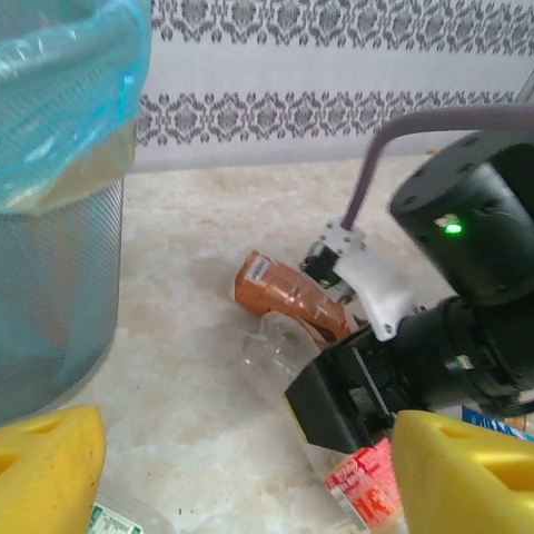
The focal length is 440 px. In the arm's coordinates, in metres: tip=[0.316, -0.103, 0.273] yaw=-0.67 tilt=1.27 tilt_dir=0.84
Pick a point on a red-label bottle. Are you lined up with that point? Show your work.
Red-label bottle: at (364, 490)
Spot straight below the gripper: below the picture
Offset right in the picture: about 0.116 m
Offset up in the picture: about 0.066 m
Picture right, in the arm's axes = (cos(yaw), sin(yaw)) = (cos(-0.67), sin(-0.67)) = (0.784, -0.621)
Picture up, in the arm's axes = (-sin(yaw), cos(yaw)) = (0.621, 0.784)
Move = offset right * picture right + offset up * picture up = 0.116 * (0.784, -0.621) + 0.066 * (0.621, 0.784) = (0.132, -0.020) m
Goal = tip + move = (0.316, -0.103) + (0.132, -0.020) = (0.448, -0.123) m
Length of the move = sqrt(0.132^2 + (-0.020)^2) = 0.134 m
Lined up (within 0.02 m)? 0.134 >= 0.02, so no
